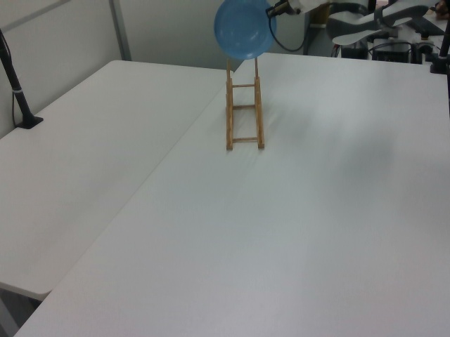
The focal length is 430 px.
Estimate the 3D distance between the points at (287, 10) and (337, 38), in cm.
18.4
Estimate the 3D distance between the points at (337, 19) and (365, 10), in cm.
7.9
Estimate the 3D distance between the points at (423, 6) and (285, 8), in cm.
38.2
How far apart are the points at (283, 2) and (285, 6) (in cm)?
1.2
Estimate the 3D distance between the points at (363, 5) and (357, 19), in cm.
4.9
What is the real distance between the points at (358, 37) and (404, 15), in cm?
13.6
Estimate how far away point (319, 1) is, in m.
1.076
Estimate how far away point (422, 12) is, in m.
0.973
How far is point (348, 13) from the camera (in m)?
1.077
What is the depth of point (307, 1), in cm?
110.8
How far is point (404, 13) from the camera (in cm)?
97.4
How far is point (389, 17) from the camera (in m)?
1.001
